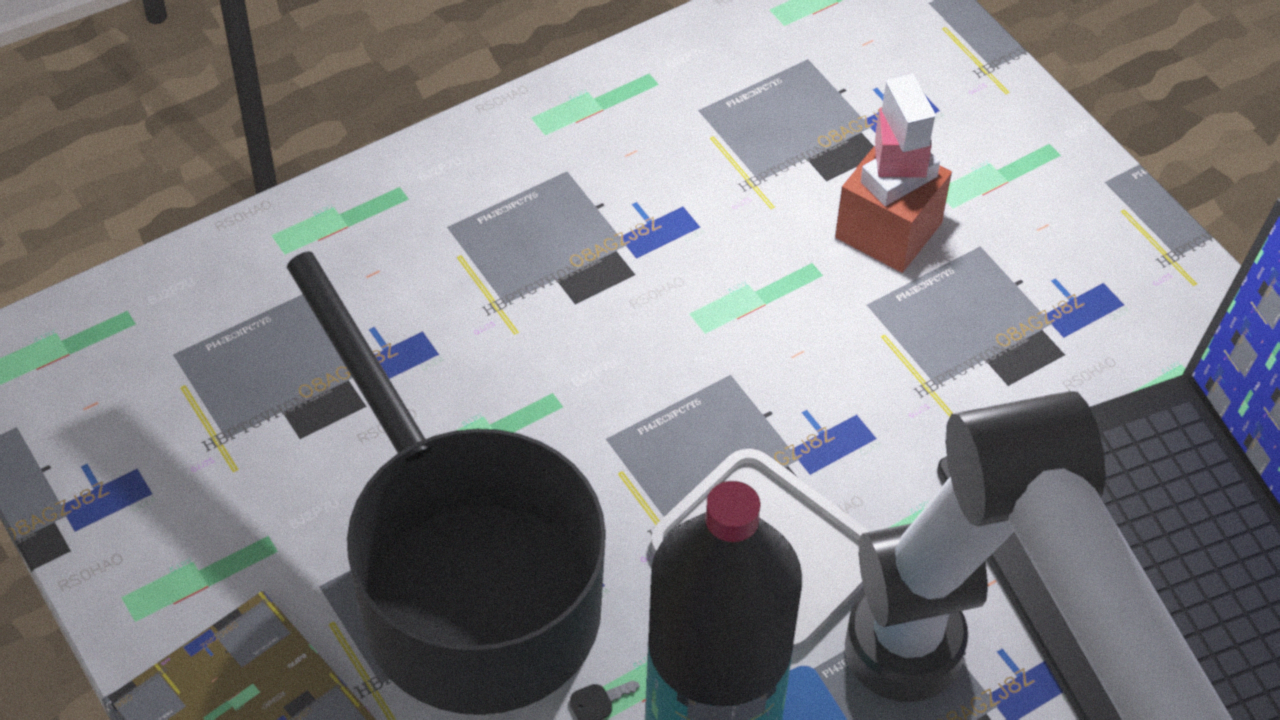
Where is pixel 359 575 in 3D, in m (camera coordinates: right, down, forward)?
(-0.189, 0.145, 1.498)

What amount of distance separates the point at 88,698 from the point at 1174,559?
4.250 ft

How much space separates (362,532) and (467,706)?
0.446ft

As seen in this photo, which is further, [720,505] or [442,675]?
[442,675]

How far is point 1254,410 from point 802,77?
0.479 meters

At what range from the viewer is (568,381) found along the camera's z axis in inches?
65.04

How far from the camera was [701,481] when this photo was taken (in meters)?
1.602

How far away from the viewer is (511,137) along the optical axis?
179.3cm

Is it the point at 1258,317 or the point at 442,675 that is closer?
the point at 442,675

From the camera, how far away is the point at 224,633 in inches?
59.46

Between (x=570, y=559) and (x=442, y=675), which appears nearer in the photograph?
(x=442, y=675)

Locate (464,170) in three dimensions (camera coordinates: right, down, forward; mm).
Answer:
(-140, -151, 1771)

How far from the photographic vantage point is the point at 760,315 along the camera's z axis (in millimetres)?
1691

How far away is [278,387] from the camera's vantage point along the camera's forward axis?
64.74 inches

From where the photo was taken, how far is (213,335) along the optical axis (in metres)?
1.671

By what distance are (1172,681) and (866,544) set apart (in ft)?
1.132

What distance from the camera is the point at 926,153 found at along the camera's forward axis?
5.402ft
